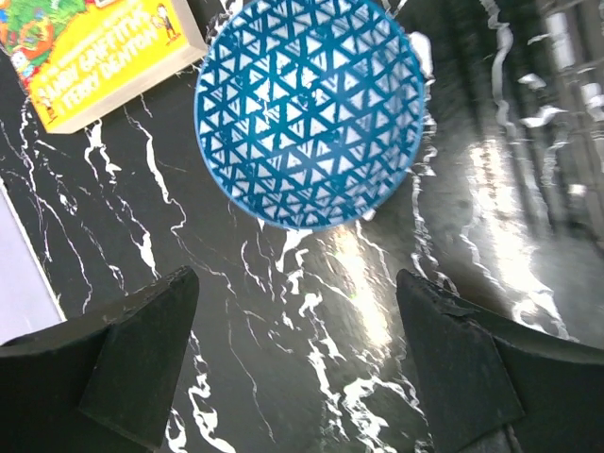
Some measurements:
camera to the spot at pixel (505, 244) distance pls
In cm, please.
Roughly 23.0 centimetres.
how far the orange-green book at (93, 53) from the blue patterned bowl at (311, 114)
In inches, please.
Roughly 5.9 inches.
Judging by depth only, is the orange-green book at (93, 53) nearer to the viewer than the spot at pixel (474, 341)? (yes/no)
No.
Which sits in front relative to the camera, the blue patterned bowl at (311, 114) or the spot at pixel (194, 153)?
The blue patterned bowl at (311, 114).
